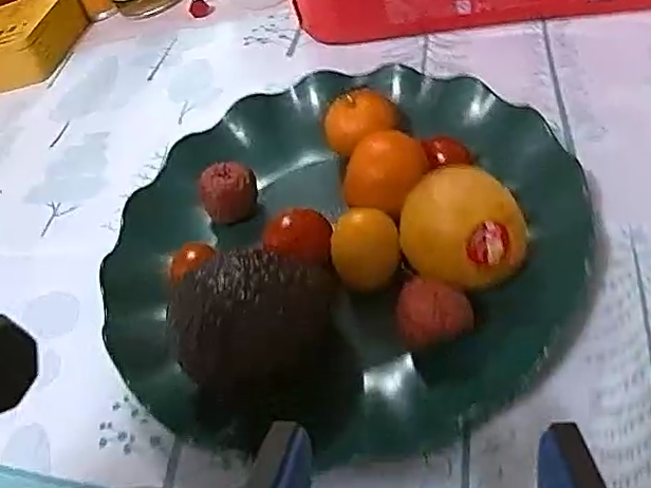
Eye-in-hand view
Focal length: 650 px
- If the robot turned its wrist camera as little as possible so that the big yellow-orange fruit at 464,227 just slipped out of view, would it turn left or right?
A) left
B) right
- A)
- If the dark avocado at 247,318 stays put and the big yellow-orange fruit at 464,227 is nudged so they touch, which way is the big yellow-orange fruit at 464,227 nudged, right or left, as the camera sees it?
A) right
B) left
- B)
